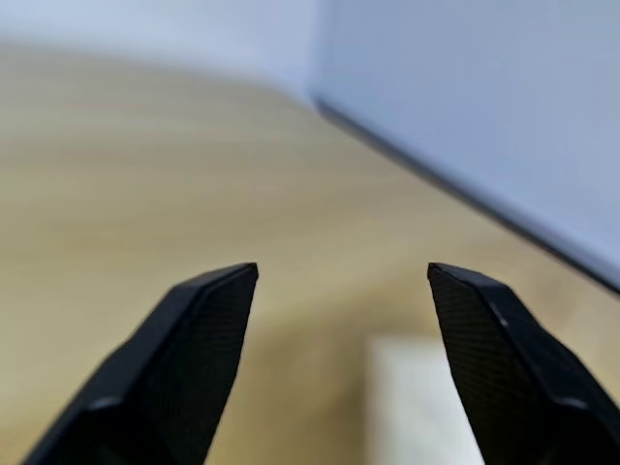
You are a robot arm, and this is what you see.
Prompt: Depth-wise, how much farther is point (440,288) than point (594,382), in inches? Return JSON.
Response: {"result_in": 1.6}

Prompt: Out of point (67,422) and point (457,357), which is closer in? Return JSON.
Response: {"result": "point (67,422)"}

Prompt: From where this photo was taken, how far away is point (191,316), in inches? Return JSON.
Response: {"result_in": 2.5}

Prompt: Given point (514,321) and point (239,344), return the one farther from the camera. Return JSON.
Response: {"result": "point (239,344)"}

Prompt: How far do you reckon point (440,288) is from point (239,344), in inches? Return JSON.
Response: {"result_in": 2.6}

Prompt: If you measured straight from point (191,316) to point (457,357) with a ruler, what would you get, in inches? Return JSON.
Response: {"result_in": 2.7}

